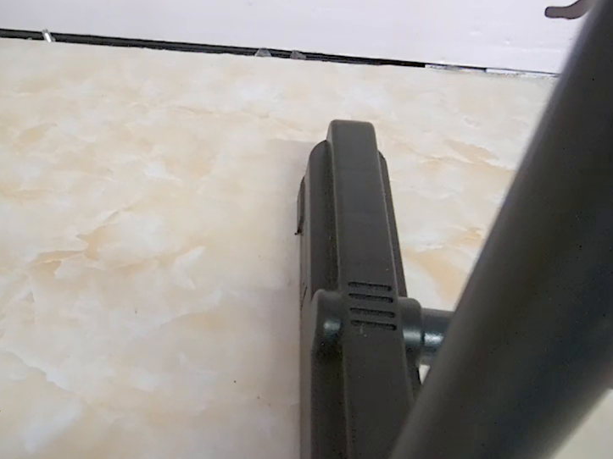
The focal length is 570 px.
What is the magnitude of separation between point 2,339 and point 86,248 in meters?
0.055

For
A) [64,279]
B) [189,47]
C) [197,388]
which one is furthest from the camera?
[189,47]

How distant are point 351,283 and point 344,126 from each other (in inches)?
3.38

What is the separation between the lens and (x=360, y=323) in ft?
0.624

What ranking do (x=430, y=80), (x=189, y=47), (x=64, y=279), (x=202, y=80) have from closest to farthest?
1. (x=64, y=279)
2. (x=202, y=80)
3. (x=430, y=80)
4. (x=189, y=47)

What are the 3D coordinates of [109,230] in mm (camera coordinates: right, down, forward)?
(-91, 0, 249)

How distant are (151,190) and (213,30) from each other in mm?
191

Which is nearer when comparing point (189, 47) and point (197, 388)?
point (197, 388)

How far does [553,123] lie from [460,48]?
1.322 ft

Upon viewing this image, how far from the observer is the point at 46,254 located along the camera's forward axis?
23.2cm

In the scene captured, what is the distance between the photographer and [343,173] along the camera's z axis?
0.242 m

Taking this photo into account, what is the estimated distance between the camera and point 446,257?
27.6 centimetres

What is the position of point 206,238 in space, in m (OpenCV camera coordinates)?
(-0.047, 0.004, 0.256)

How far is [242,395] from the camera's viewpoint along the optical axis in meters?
0.203

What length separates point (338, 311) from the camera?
191 mm

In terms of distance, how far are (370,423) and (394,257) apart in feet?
0.229

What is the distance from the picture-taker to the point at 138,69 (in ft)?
1.177

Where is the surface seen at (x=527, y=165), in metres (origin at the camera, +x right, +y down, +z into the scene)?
(0.023, -0.006, 0.071)

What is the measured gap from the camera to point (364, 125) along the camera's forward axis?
269 mm

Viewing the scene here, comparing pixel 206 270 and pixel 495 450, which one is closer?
pixel 495 450

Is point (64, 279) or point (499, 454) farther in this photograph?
point (64, 279)

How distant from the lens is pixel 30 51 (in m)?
0.360

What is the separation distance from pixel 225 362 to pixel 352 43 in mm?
291
